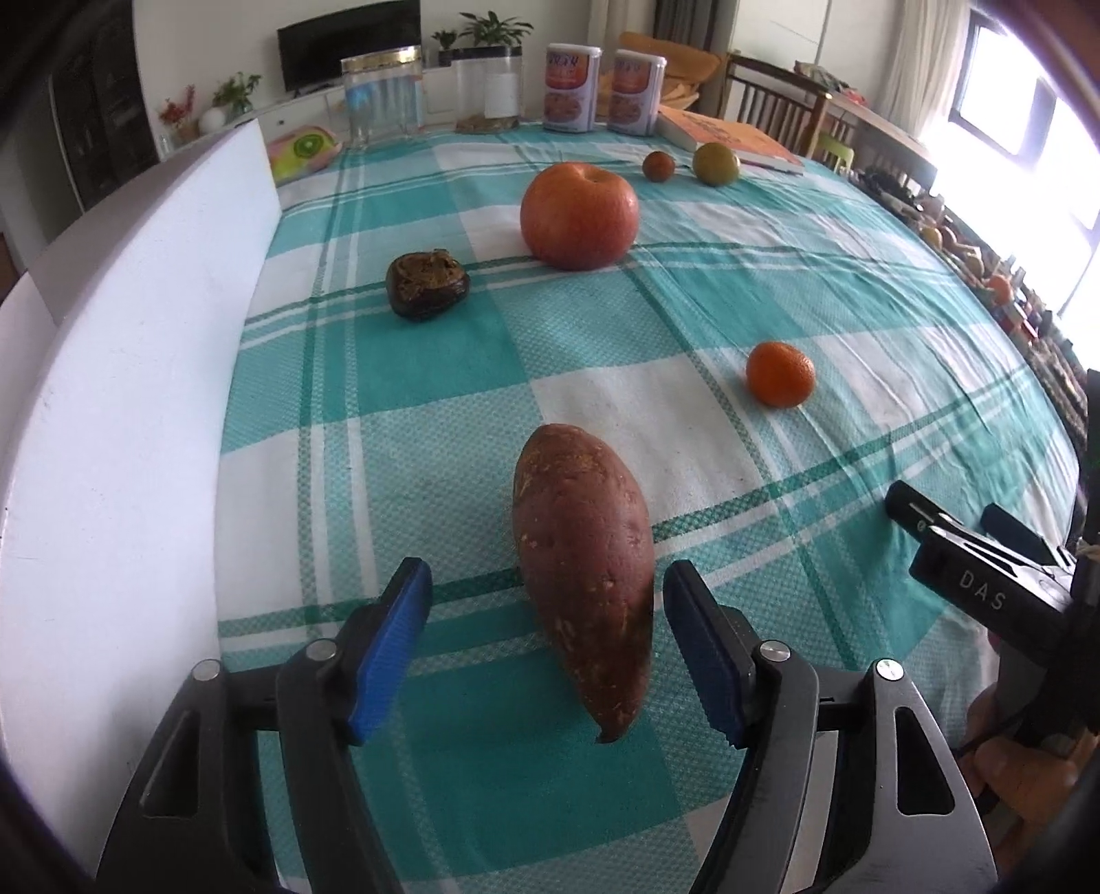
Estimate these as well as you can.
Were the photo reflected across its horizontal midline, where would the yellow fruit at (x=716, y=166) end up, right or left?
right

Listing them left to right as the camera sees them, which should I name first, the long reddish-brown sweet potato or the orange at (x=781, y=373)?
the long reddish-brown sweet potato

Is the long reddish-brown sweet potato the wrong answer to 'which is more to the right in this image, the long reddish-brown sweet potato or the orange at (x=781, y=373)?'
yes

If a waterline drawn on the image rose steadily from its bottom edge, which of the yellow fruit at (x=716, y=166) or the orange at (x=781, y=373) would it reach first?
the orange

